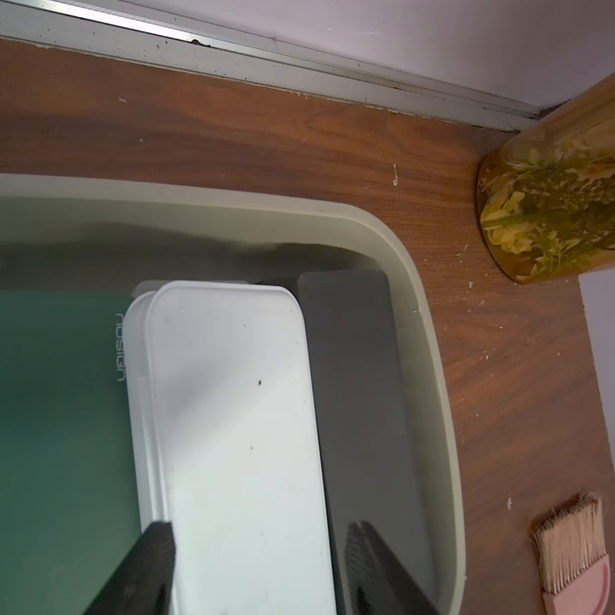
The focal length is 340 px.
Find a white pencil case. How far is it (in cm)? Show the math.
Location: (231, 399)
Edge pixels: (135, 460), (318, 441)
Apparent size = sqrt((318 - 135)**2 + (460 - 441)**2) = 184 px
Actual size ~ 8.8 cm
Depth = focal length * actual size / apparent size = 340 * 8.8 / 184 = 16.3 cm
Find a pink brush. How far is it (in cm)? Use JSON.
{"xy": [571, 553], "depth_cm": 36.8}
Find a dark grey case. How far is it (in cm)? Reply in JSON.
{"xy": [353, 372], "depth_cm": 19.6}
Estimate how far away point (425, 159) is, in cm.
33.2
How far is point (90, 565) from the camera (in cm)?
13.0
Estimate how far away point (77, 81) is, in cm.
20.5
